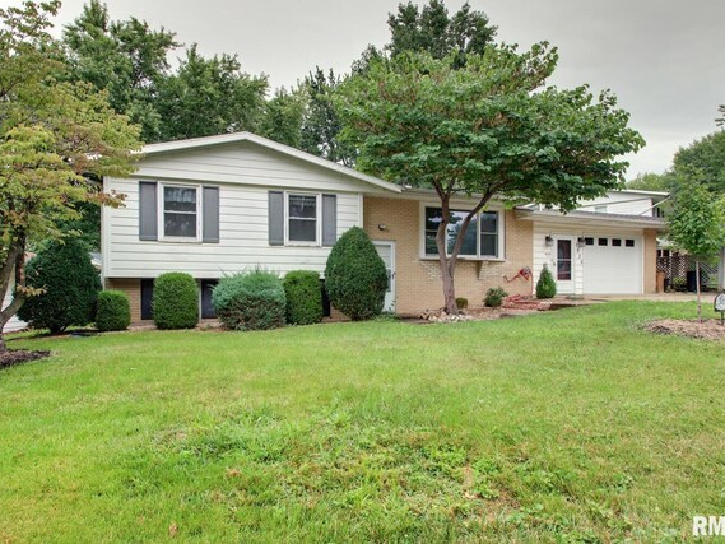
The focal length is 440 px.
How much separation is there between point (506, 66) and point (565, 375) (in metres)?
7.99

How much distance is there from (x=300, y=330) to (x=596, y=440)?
6429mm

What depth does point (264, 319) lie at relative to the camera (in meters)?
9.24

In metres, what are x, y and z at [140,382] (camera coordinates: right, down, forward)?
(-2.26, 1.13, 4.53)

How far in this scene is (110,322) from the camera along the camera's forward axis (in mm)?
9203

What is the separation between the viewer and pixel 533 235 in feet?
47.9

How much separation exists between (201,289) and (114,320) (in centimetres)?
220

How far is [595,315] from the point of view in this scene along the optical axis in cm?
871

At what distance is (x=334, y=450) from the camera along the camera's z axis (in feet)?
9.38

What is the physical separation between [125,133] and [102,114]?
1.28ft

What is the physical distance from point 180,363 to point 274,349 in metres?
1.34

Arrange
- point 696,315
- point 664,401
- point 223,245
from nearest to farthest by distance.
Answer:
point 664,401 < point 696,315 < point 223,245

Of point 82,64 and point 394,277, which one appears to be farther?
point 82,64

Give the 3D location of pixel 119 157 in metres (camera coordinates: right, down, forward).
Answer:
(-3.71, -1.75, 6.78)

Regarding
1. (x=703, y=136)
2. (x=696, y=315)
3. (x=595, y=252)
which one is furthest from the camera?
(x=703, y=136)

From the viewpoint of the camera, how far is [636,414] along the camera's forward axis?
10.9 feet

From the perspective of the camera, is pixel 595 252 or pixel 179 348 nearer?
pixel 179 348

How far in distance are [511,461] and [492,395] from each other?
115 centimetres

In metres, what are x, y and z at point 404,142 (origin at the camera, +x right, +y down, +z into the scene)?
(0.98, -3.01, 10.21)

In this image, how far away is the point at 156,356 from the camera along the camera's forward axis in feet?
19.4

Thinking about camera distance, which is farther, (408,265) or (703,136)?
(703,136)

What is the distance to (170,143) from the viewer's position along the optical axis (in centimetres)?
1023

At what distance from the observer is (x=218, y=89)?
22.1 metres
